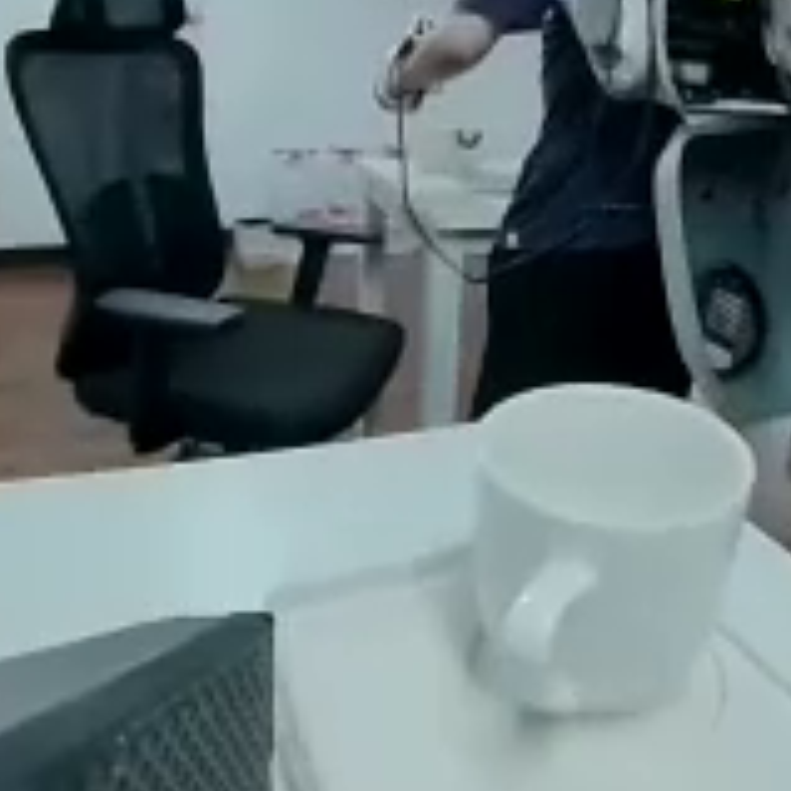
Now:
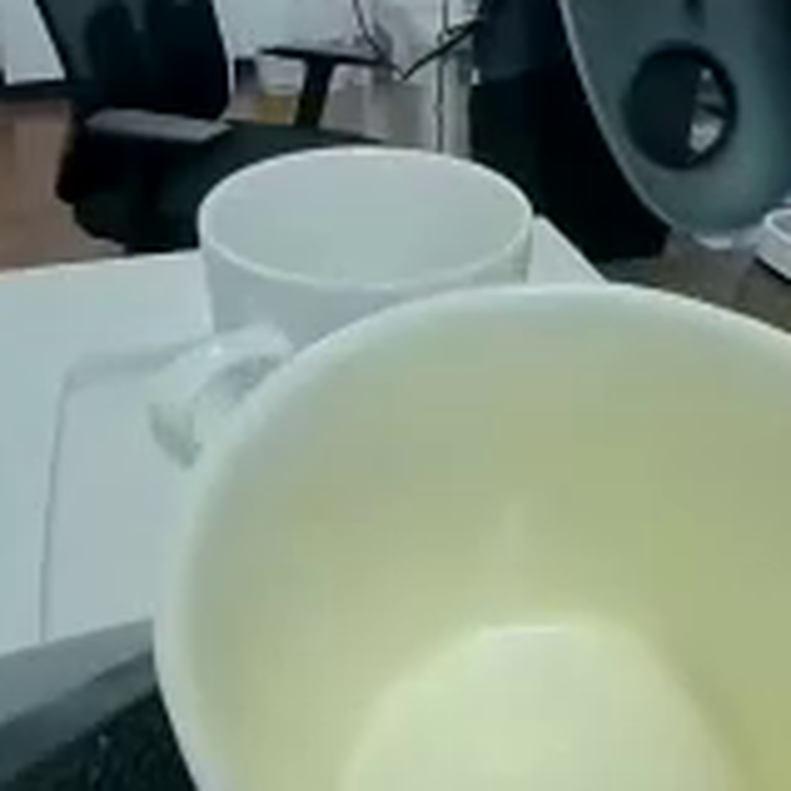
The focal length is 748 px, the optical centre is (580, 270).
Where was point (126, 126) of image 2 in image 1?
[136, 307]
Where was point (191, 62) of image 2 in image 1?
[190, 240]
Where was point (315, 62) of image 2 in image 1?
[311, 239]
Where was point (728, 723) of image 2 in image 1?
out of view
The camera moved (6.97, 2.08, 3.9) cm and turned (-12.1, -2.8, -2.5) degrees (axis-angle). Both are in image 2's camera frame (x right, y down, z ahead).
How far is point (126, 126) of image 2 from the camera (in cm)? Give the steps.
In image 1: (136, 307)
Lens distortion: too large to triangulate
Depth ≈ 100.3 cm
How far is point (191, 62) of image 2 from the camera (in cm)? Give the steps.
In image 1: (190, 240)
Lens distortion: too large to triangulate
Depth ≈ 141.3 cm
